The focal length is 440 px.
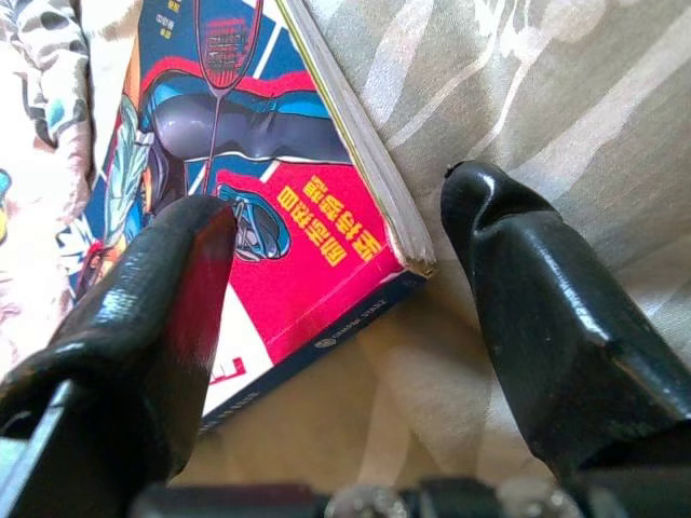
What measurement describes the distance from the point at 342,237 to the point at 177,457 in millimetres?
55

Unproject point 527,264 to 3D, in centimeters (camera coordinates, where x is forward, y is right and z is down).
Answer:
(6.5, 2.8, 0.2)

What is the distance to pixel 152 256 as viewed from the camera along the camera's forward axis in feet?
0.20

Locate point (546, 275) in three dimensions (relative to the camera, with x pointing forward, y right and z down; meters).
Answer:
(0.062, 0.030, 0.003)

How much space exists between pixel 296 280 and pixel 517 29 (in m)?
0.08

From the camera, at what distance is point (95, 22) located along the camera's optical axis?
0.911 feet

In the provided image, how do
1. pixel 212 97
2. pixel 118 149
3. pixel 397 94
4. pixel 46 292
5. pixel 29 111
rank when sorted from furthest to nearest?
pixel 29 111 → pixel 46 292 → pixel 118 149 → pixel 212 97 → pixel 397 94

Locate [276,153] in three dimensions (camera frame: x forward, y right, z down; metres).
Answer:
(0.118, -0.018, -0.028)

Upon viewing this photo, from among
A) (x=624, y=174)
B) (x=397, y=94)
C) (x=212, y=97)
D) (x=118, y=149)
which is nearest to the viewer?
(x=624, y=174)

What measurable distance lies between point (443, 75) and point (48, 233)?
270mm

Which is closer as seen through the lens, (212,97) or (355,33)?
(355,33)

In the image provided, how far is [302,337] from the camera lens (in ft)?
0.35

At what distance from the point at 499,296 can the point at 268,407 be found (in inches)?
3.50

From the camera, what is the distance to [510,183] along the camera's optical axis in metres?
0.08

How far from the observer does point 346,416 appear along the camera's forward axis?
0.395 feet

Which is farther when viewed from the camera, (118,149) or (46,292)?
(46,292)

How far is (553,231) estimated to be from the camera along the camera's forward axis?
0.07 metres

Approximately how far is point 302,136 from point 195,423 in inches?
2.84

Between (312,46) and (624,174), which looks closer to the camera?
(624,174)

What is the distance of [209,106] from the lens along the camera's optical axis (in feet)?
0.47

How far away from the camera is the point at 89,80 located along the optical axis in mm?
291

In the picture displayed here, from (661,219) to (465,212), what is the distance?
0.112 ft

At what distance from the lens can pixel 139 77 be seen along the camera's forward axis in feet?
0.59
